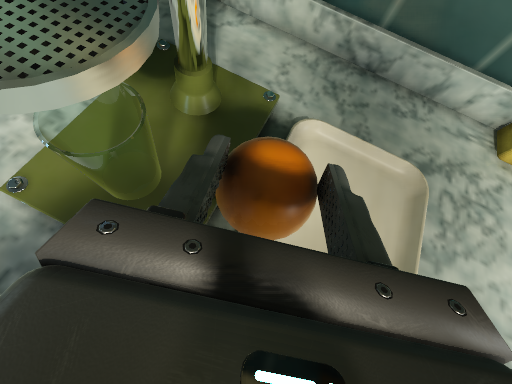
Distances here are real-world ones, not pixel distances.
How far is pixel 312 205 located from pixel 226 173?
56 mm

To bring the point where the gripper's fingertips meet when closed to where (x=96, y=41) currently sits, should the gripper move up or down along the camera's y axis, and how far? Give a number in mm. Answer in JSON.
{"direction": "up", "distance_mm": 49}

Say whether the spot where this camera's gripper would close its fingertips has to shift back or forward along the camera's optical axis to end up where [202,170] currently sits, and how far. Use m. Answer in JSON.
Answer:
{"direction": "back", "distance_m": 0.043}

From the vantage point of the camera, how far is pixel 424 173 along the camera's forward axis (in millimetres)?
341

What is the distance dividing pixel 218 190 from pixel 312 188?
2.27 inches

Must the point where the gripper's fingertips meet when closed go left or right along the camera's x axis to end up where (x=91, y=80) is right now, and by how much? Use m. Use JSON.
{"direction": "left", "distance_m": 0.079}

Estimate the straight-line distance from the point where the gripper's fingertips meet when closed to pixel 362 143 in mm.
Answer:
216

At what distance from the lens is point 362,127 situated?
14.05 inches

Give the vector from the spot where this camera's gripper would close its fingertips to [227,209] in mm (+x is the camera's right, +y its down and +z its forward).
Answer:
(-29, 28, -6)

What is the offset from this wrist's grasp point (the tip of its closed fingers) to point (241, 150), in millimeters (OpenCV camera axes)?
(-21, -8, -4)

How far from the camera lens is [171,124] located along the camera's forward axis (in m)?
0.29

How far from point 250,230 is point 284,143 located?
57mm

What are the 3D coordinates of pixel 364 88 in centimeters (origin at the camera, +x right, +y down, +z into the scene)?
(17.5, -16.7, 39.2)

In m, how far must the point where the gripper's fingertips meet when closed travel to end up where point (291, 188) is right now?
0.02

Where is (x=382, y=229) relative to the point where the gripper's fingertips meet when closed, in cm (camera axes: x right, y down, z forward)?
(14.0, 6.3, 13.9)

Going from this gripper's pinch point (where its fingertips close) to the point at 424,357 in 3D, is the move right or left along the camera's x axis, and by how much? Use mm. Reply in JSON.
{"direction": "right", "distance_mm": 23}

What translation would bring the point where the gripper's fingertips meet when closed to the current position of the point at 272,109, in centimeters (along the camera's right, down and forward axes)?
(1.0, -9.5, 17.9)

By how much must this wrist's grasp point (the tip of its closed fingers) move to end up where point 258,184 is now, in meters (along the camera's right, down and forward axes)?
(-0.011, 0.013, -0.018)

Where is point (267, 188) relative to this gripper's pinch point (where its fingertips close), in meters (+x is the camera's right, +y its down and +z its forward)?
(-0.006, 0.016, -0.019)

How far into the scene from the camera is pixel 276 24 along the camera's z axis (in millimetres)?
412
